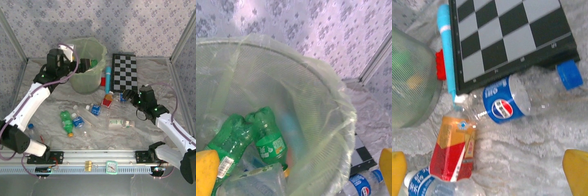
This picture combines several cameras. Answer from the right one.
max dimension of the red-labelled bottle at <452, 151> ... 0.089 m
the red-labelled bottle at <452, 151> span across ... 0.059 m
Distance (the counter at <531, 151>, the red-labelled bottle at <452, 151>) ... 0.112 m
